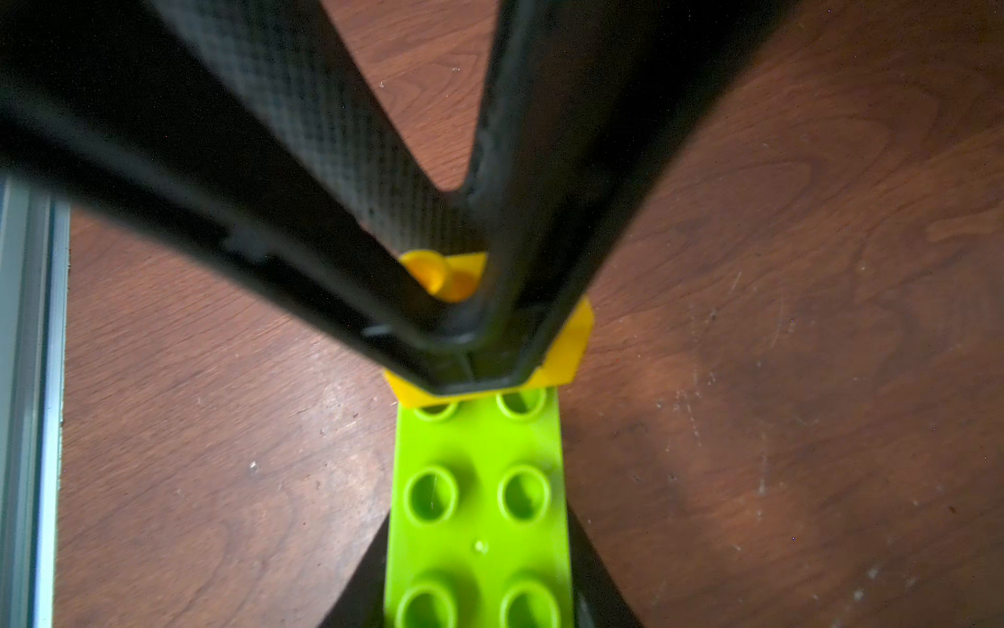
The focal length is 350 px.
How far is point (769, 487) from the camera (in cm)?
10.9
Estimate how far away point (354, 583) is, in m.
0.065
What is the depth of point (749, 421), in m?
0.116
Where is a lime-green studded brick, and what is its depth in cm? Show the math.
Position in the image: (479, 568)
Opposite edges: (391, 508), (565, 508)
Size in pixels = 565 - 391 = 174 px
Actual size ≈ 3.3 cm
Depth = focal length × actual size / size in pixels = 350 × 3.3 / 174 = 6.6 cm
